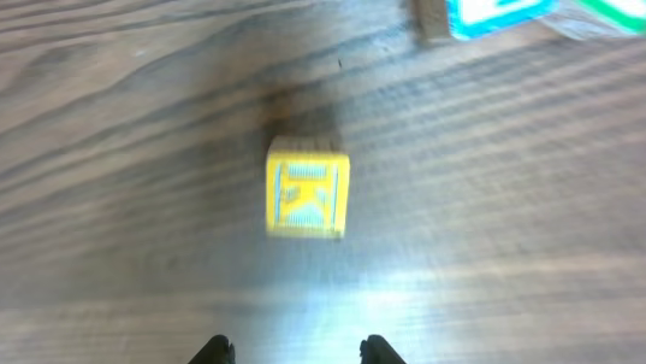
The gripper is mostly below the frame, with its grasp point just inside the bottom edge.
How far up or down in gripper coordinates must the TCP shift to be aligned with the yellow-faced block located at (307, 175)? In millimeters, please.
24 millimeters up.
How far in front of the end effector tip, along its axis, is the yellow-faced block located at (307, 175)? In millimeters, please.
About 61 millimeters.
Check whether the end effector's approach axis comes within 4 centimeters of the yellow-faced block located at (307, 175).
Yes.
